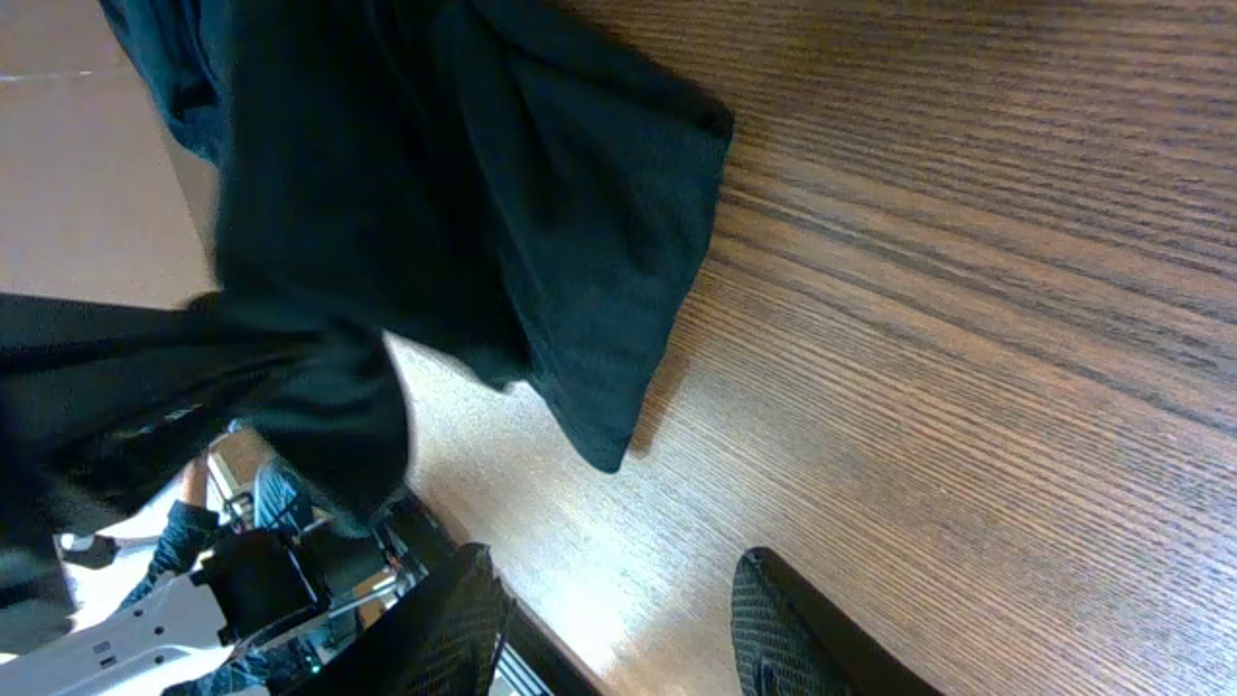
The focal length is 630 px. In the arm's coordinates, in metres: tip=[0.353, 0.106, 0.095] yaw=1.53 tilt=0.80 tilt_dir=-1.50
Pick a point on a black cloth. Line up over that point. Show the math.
Black cloth: at (466, 157)
Going straight down, the gripper lands at: (913, 344)
Offset right in the image ≈ -0.158 m
Offset up in the image ≈ 0.025 m
Image right, in the arm's axes = (cos(yaw), sin(yaw)) = (cos(1.53), sin(1.53)) = (0.041, 0.999)
Image up, in the arm's axes = (-sin(yaw), cos(yaw)) = (-0.999, 0.041)
Move = offset right × image right + offset up × image up = -0.158 × (0.041, 0.999) + 0.025 × (-0.999, 0.041) = (-0.031, -0.157) m
Goal = tip + move = (0.353, 0.106) + (-0.031, -0.157) = (0.322, -0.051) m
Length of the move = √((-0.031)² + (-0.157)²) = 0.160 m
Lined up before moving (within 0.02 m)? 0.160 ≥ 0.02, so no
